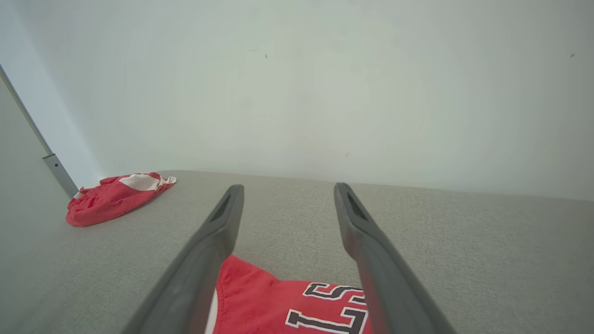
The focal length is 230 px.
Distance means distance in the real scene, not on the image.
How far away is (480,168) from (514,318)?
38.0 cm

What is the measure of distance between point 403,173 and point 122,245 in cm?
58.2

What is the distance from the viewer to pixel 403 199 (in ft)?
1.234

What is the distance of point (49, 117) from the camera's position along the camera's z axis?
2.756ft

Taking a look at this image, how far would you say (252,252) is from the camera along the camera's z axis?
0.995 ft

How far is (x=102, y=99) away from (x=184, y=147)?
15.53 inches

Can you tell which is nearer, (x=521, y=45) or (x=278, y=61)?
(x=521, y=45)

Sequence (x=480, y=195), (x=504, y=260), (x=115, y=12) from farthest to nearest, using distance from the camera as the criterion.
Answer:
(x=115, y=12), (x=480, y=195), (x=504, y=260)

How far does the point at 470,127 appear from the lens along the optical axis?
0.455 meters

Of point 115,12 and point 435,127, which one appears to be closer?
point 435,127

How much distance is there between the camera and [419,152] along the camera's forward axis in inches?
20.16

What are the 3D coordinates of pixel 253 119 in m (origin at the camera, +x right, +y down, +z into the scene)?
(-0.121, -0.176, 0.627)

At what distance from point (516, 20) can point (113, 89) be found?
43.27 inches

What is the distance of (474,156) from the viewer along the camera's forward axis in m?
0.474

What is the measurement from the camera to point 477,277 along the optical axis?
0.771 ft

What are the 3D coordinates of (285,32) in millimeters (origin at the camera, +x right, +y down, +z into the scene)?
(-26, -334, 499)

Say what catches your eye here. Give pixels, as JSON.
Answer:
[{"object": "slanted metal strip", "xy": [56, 167]}]

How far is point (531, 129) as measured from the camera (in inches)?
16.43
